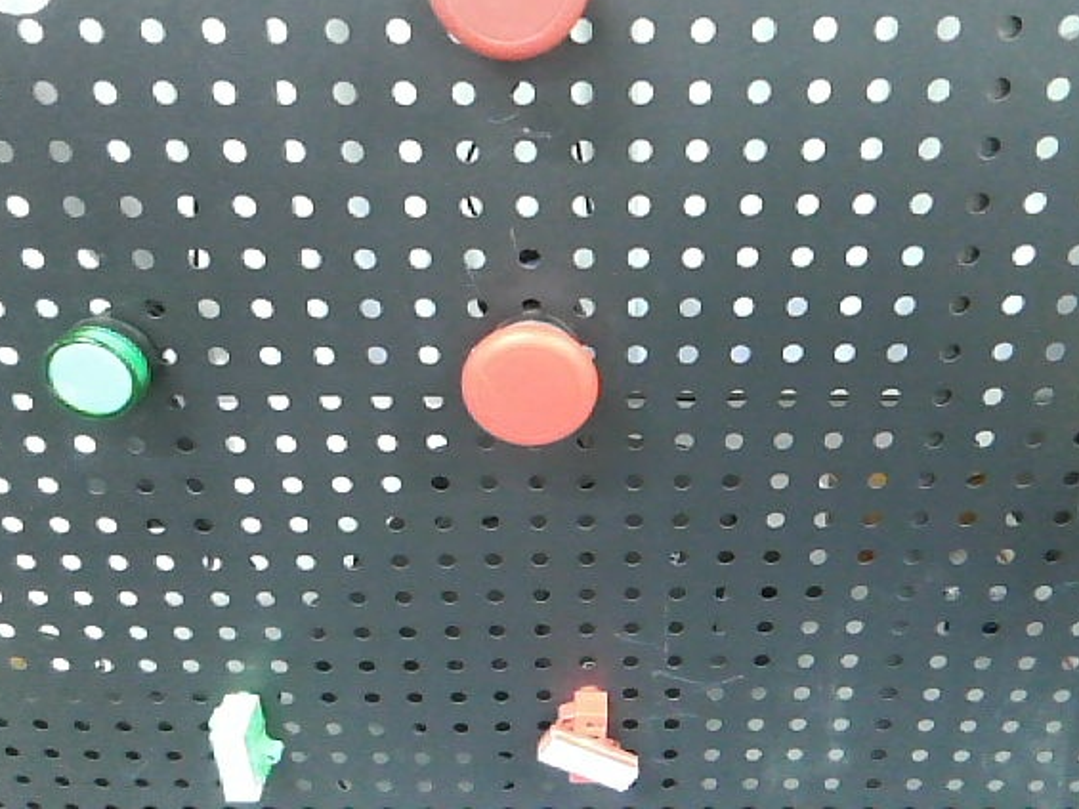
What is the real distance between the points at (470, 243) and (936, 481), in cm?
17.0
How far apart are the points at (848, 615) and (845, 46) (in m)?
0.20
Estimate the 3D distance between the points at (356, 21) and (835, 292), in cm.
15.2
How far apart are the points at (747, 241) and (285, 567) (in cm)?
19.1
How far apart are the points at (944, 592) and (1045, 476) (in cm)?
5.5
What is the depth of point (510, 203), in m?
0.26
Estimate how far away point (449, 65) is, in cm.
24.8
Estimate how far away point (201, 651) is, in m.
0.34
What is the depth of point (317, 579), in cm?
32.3
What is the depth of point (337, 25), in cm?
24.2
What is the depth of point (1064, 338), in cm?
28.5
